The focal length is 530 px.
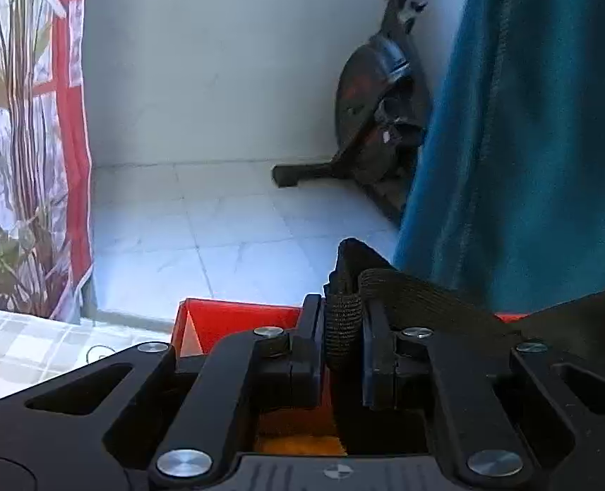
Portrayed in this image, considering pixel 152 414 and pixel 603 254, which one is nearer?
pixel 152 414

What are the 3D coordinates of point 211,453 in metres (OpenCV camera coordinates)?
(-0.012, 0.027, 0.065)

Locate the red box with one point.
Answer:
[236, 324]

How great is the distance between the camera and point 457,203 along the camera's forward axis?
1.359 ft

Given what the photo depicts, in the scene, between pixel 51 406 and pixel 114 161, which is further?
pixel 114 161

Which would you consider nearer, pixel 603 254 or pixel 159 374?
pixel 159 374

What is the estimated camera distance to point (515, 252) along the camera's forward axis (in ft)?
1.49

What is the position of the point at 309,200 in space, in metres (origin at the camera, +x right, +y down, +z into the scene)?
(0.024, -0.154, 1.815)

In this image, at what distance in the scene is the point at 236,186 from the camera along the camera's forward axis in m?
1.85

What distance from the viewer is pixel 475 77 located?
35.3 cm

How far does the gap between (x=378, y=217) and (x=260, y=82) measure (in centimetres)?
66.3

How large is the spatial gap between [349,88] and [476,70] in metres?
1.48

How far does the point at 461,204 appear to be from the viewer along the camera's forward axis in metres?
0.41

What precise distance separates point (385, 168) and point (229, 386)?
63.34 inches

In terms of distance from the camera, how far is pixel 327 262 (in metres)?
1.52

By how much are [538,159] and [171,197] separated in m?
1.49

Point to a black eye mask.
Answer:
(596, 328)

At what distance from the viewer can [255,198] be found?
70.66 inches

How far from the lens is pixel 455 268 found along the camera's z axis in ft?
1.48
